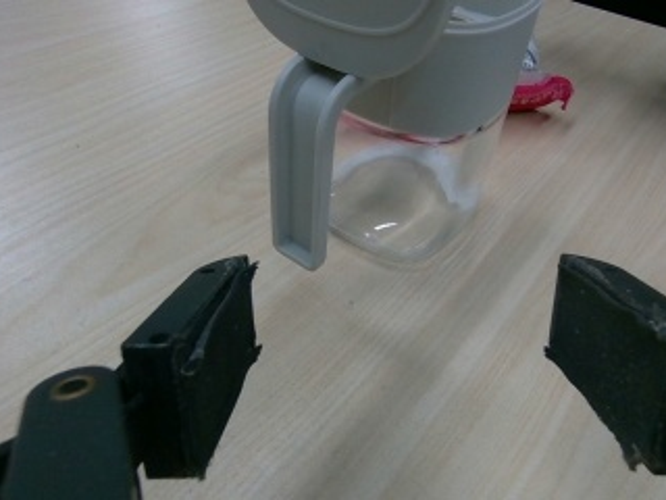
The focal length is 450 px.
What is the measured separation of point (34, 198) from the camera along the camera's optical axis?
0.749 feet

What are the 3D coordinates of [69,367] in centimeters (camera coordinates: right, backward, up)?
(-9.3, -16.8, -4.2)

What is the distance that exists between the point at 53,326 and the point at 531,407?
18.1 cm

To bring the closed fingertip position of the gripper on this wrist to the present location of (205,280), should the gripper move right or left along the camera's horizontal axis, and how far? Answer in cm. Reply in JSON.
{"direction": "left", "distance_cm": 4.3}

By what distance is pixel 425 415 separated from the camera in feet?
0.509

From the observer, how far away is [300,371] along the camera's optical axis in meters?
0.167

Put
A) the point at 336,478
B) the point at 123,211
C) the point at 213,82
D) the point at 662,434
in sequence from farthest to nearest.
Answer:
the point at 213,82 → the point at 123,211 → the point at 336,478 → the point at 662,434

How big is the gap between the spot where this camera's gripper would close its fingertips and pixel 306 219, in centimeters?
5.4

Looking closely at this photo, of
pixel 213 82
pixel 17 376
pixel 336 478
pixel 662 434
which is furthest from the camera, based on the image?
pixel 213 82

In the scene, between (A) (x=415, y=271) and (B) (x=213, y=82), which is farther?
(B) (x=213, y=82)

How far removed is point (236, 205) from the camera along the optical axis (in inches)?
8.96

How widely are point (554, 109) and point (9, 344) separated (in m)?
0.327

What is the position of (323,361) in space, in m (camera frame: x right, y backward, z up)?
(-0.003, -0.169, -0.041)

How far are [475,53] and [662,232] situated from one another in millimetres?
163

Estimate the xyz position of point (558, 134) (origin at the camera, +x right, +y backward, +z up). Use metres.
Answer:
(0.145, -0.279, 0.074)

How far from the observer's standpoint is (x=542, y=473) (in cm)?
14.2

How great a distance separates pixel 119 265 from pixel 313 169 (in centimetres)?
10.9

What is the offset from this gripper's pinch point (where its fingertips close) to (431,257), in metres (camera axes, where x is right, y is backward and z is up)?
(0.027, -0.092, 0.004)

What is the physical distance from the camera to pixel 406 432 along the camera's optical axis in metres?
0.151

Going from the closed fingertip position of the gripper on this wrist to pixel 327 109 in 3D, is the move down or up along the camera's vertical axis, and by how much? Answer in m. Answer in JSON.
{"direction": "up", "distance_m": 0.047}

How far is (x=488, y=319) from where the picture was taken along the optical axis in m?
0.182

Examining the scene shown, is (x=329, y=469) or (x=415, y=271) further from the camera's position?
(x=415, y=271)

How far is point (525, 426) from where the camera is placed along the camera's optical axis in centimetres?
15.2

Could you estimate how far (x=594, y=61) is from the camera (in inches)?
14.02

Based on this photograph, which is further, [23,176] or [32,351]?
[23,176]

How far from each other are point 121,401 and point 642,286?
3.46 inches
